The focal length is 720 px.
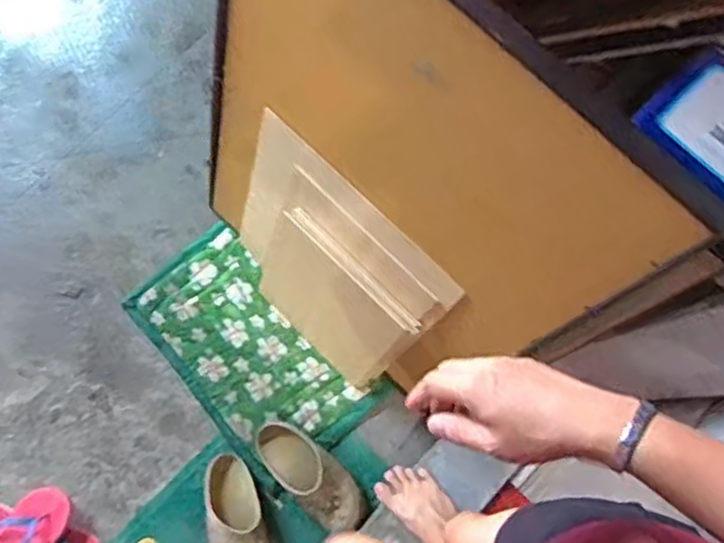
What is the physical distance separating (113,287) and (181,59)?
1.758ft

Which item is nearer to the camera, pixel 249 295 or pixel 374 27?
pixel 374 27

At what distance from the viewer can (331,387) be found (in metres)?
1.470

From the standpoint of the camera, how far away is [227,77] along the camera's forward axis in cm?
110.4

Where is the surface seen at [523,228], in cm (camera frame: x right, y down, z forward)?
(18.3, -5.1, 82.8)

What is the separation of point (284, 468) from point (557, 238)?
80.5 cm

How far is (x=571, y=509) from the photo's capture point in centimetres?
74.0

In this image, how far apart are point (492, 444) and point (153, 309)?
1.087 m

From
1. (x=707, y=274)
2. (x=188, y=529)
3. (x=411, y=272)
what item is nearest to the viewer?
(x=707, y=274)

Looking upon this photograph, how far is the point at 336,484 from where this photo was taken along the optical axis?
4.515 feet

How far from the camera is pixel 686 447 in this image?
474 mm

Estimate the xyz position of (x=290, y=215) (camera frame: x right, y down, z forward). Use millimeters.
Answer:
(-119, -94, 1174)

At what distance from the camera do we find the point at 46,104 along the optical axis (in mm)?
1581

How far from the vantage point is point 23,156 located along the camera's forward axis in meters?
1.527

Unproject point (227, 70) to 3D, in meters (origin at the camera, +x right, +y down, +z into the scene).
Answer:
(-0.209, -0.313, 1.092)

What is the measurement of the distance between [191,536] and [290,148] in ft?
2.515

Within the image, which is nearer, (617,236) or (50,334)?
(617,236)

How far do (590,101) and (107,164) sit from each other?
118.5 cm

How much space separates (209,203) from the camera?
1.515m

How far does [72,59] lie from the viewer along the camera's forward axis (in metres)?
1.605

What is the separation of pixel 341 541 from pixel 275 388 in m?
0.565

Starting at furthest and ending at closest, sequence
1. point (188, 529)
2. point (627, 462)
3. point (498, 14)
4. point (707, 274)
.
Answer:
point (188, 529)
point (707, 274)
point (498, 14)
point (627, 462)

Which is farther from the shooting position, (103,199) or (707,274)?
(103,199)
